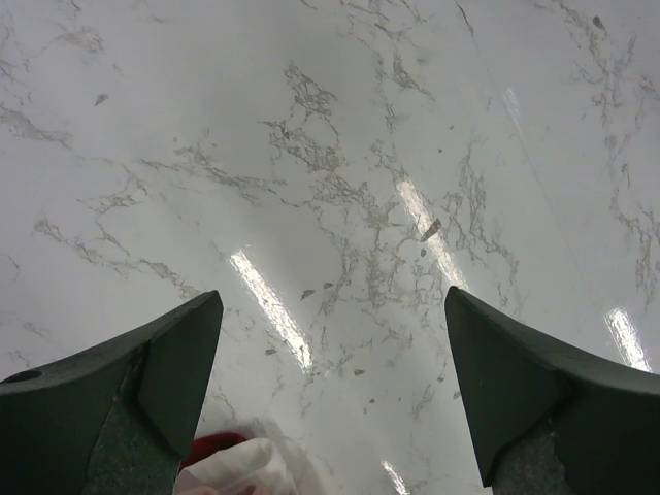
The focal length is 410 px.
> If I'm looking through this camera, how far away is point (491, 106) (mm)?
359 millimetres
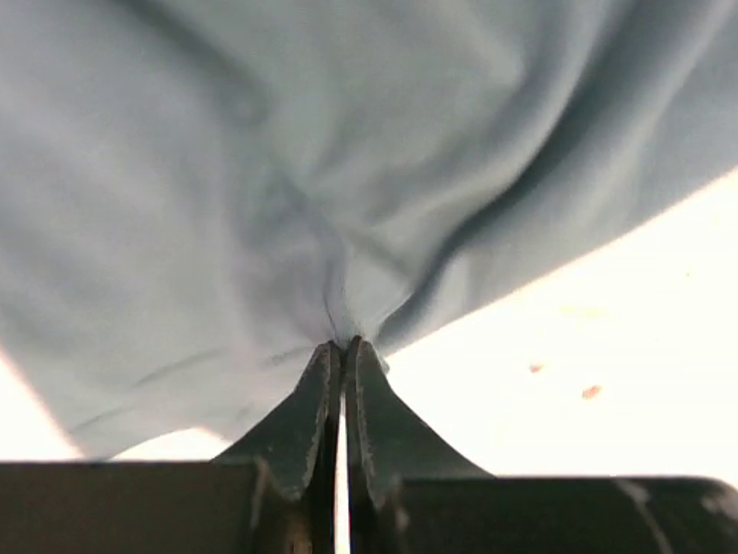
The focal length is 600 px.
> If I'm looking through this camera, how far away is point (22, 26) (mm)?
164 millimetres
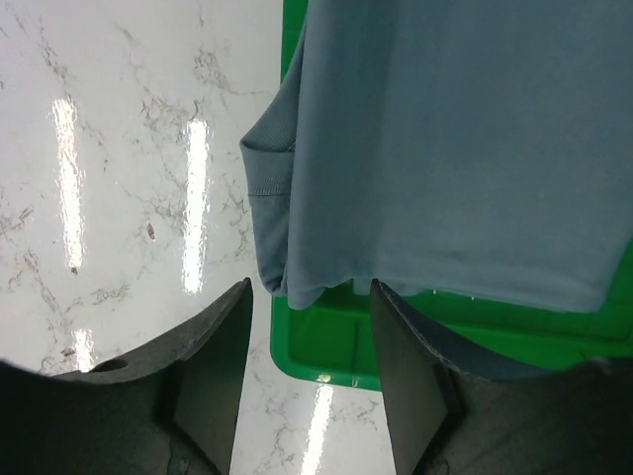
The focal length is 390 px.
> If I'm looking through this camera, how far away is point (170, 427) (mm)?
67 millimetres
